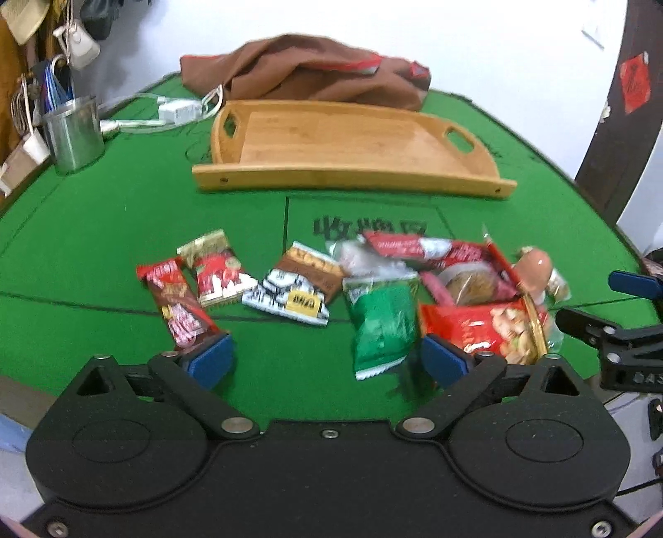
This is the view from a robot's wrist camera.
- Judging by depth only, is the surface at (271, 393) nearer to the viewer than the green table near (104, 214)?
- Yes
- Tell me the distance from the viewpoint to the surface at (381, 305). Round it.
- 18 centimetres
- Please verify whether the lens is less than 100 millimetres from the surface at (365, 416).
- No
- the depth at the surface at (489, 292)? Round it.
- 20 centimetres
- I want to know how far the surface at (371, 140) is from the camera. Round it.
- 40 centimetres
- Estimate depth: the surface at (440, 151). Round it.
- 42 centimetres
